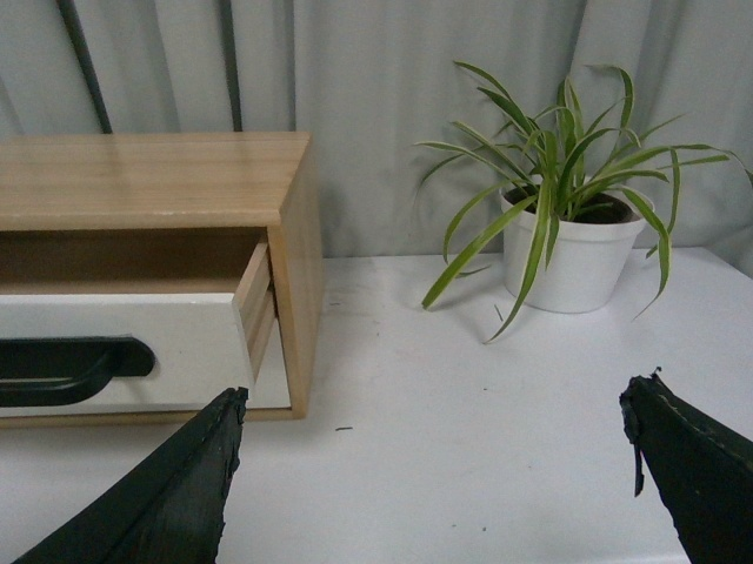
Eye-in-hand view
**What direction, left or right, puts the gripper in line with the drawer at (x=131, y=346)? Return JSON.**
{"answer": "left"}

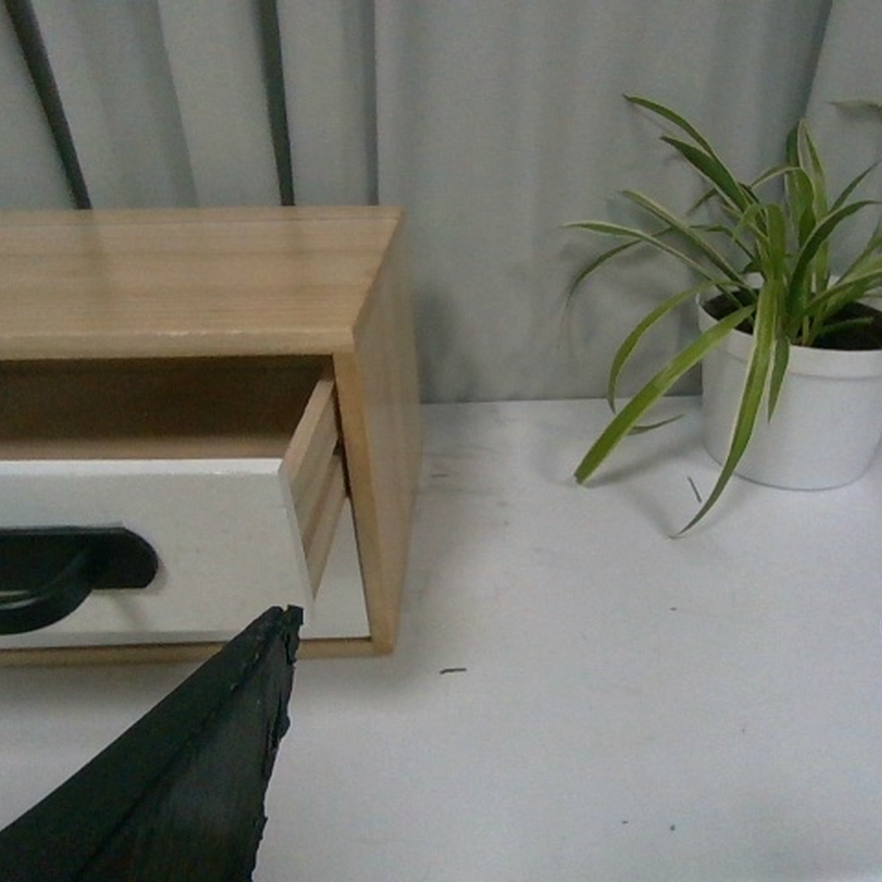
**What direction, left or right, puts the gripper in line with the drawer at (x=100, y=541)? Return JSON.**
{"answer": "left"}

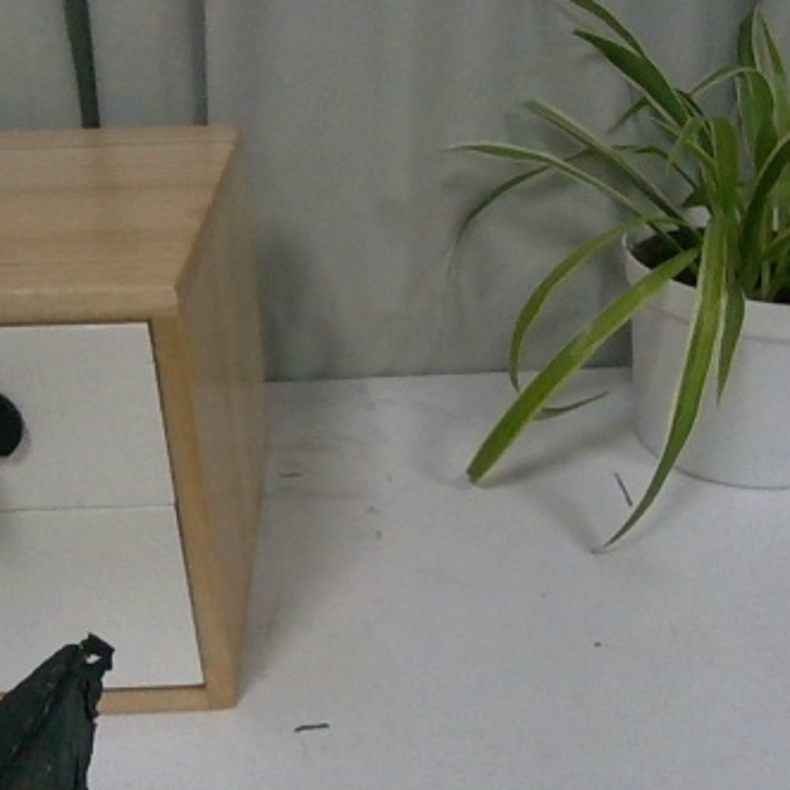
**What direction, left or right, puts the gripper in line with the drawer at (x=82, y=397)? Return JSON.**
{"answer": "left"}

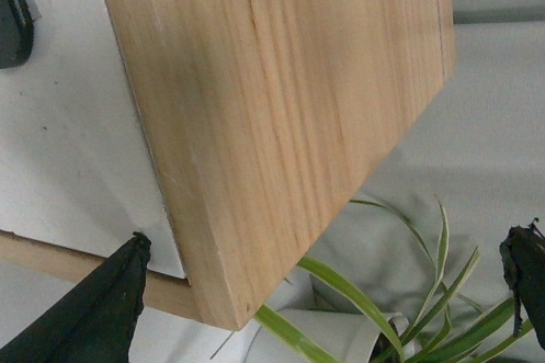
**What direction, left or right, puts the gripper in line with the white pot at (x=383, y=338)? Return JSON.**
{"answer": "right"}

